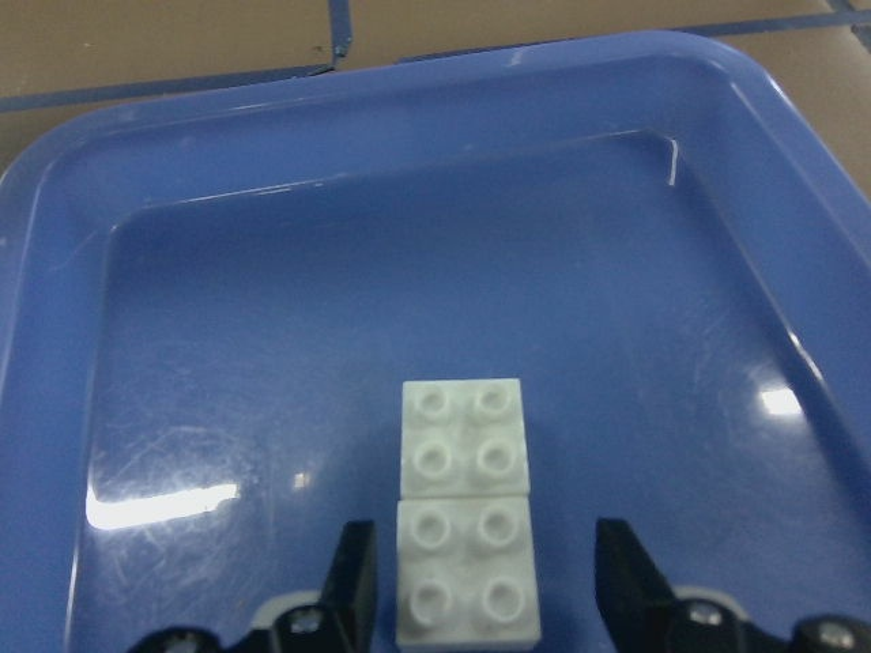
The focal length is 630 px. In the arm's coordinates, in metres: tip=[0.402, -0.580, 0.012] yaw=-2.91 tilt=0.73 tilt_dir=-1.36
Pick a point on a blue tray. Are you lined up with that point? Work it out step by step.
Blue tray: pixel (271, 342)
Spot straight below the gripper: (485, 555)
Offset right in the picture ≈ -0.063 m
Offset up in the picture ≈ 0.066 m
Picture right, in the arm's axes = (cos(yaw), sin(yaw)) = (cos(-2.91), sin(-2.91)) = (-0.973, -0.230)
Picture up, in the arm's axes = (-sin(yaw), cos(yaw)) = (0.230, -0.973)
Move = offset right × picture right + offset up × picture up = -0.063 × (-0.973, -0.230) + 0.066 × (0.230, -0.973) = (0.076, -0.050) m
Goal = tip + move = (0.402, -0.580) + (0.076, -0.050) = (0.478, -0.630) m
Length of the move = √(0.076² + (-0.050)²) = 0.091 m
Lined up (within 0.02 m)? 0.091 ≥ 0.02, so no
